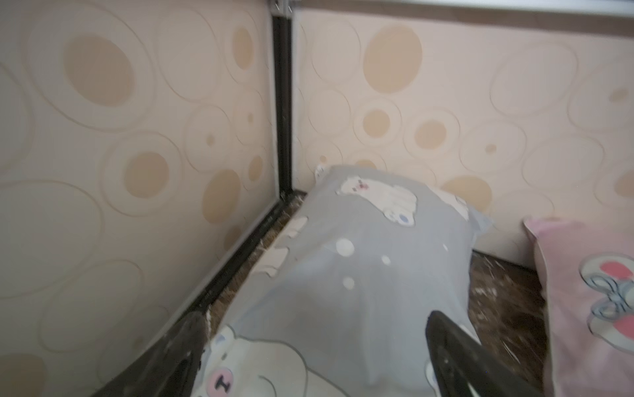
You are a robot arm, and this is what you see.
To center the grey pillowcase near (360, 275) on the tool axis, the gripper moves 49 mm right and 88 mm down.
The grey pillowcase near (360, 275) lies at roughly 237 mm from the camera.
